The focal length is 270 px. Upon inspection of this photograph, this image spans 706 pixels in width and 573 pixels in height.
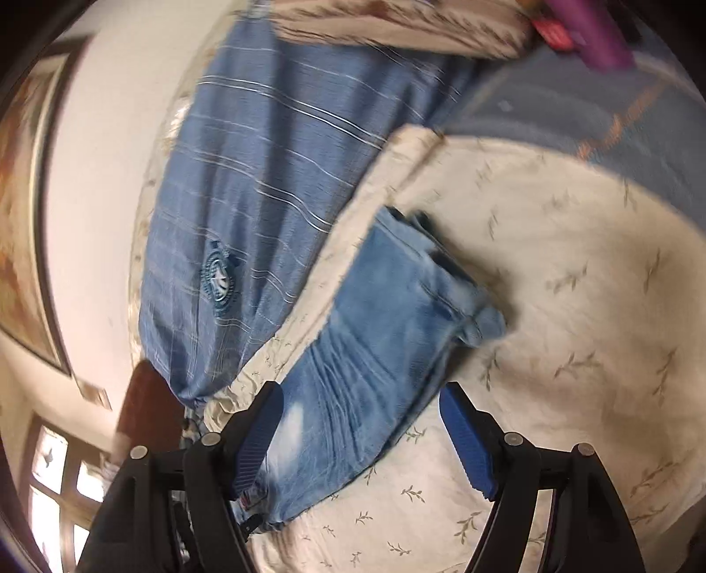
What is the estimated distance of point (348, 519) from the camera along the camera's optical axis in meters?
0.205

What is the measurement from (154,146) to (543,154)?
942 mm

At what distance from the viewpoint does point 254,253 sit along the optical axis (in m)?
0.473

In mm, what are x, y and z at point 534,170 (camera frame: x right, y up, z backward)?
(128, 102, -146)

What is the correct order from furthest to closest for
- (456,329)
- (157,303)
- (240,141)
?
(157,303) > (240,141) > (456,329)

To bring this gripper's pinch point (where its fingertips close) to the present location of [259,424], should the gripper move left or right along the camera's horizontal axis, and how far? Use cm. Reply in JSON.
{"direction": "left", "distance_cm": 3.6}

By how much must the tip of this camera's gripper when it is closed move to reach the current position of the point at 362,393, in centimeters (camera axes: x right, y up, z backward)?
(0.2, -3.5, -9.6)

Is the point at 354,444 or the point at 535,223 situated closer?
the point at 535,223

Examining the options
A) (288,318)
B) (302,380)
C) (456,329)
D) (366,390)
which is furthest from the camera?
(288,318)

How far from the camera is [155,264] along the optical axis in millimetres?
542

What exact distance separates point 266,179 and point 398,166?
0.240 meters

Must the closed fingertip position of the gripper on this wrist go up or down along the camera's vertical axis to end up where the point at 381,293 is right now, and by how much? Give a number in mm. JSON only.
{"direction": "up", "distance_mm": 50}

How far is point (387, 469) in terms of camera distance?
189 millimetres

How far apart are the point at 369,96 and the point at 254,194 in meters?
0.258

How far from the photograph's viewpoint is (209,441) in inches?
2.71

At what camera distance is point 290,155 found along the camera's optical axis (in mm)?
387

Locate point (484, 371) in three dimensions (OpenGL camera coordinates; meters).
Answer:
(0.075, -0.036, -0.145)

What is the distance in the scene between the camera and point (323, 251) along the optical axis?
43.7 cm

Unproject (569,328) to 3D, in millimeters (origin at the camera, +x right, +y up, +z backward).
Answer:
(109, -9, -108)

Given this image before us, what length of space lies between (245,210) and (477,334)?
46.4 cm

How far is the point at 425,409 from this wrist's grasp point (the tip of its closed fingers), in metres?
0.068

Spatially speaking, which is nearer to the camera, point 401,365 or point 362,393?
point 401,365

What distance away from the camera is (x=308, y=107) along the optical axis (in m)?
0.344

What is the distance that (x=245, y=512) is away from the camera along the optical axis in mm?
337

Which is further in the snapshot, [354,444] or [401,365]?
[354,444]

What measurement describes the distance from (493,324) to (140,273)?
113.4 centimetres

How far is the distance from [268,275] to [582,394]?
511mm
